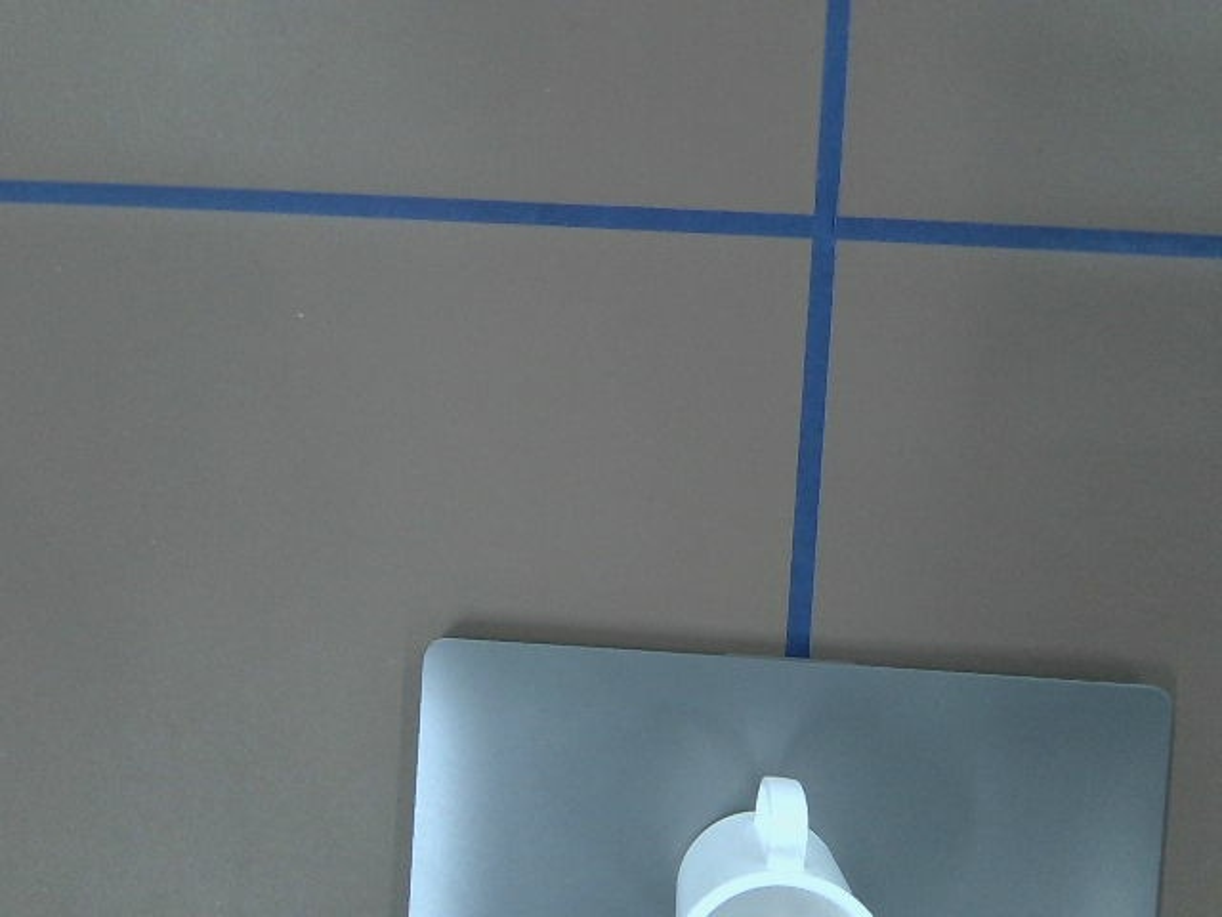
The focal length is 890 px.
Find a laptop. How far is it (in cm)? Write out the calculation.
Location: (556, 784)
Edges: (417, 776), (1166, 822)
Span in the image = √((1166 - 417)² + (822 - 776)²) = 750 px
Actual span ≈ 30.8 cm
Distance from the camera = focal length · actual span / span in the image = 890 · 30.8 / 750 = 36.5 cm
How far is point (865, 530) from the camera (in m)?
0.37
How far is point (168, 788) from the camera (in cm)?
39.2
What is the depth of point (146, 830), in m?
0.39
